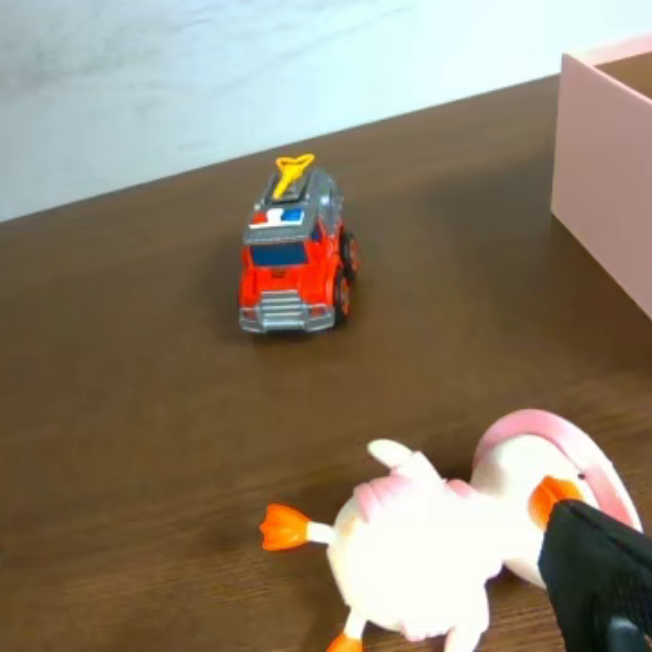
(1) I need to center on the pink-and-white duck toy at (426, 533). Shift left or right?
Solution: Right
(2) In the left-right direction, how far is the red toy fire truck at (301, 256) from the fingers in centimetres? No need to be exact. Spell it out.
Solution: Two centimetres to the right
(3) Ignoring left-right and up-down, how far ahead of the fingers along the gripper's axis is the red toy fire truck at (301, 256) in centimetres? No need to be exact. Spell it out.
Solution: Twenty-four centimetres
